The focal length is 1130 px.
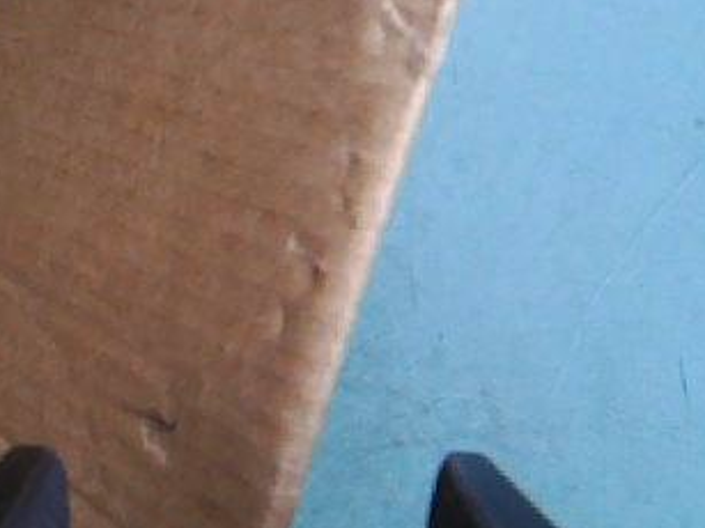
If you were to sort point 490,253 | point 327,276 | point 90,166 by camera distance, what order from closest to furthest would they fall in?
point 327,276, point 90,166, point 490,253

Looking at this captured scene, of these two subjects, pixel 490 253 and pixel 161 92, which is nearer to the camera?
pixel 161 92

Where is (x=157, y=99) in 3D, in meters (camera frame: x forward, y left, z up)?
(0.156, 0.027, 0.023)

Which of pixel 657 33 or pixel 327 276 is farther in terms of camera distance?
pixel 657 33

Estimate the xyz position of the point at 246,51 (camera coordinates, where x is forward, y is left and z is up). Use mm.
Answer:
(145, 14, 27)

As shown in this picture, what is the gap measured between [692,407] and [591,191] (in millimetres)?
52

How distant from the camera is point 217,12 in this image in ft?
0.49

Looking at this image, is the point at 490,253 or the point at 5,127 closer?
the point at 5,127

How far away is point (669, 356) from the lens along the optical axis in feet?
0.82

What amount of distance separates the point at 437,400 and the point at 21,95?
0.11 meters

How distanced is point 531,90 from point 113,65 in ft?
0.34

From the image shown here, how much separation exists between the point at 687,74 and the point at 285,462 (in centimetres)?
15.2

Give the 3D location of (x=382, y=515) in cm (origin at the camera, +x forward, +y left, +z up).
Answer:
(24.1, -0.6, -5.3)

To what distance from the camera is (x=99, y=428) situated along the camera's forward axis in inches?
5.97

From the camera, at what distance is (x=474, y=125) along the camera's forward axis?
0.778 feet

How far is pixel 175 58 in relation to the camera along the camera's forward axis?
155mm

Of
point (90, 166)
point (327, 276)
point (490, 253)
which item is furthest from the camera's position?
point (490, 253)

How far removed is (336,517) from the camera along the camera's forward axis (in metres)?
0.24

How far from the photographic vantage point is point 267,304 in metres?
0.14

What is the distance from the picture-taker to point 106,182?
0.16m

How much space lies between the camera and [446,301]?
0.786 ft

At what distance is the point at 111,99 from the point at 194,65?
0.059ft

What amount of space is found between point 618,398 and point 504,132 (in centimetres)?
6.2
